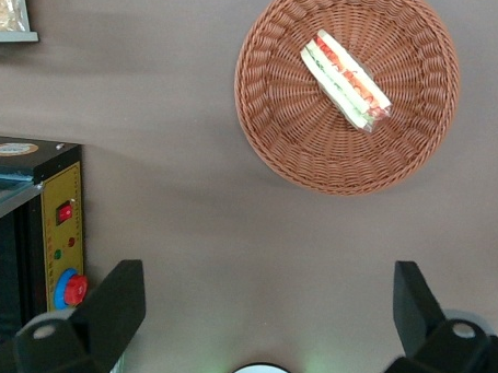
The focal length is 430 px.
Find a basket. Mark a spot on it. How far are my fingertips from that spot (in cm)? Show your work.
Where the fingertips would meet: pixel (272, 267), depth ≈ 16.3 cm
Basket: pixel (380, 21), depth ≈ 57.5 cm
Forward = object depth - fingertip depth = 57.5 - 16.3 = 41.2 cm
Right of the fingertips ≈ 11.6 cm
Down from the fingertips ≈ -20.2 cm
Straight-line distance = √(forward² + right² + down²) = √(41.2² + 11.6² + (-20.2)²) = 47.3 cm
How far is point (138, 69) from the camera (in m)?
0.608
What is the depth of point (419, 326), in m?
0.115
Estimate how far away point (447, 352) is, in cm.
9.6
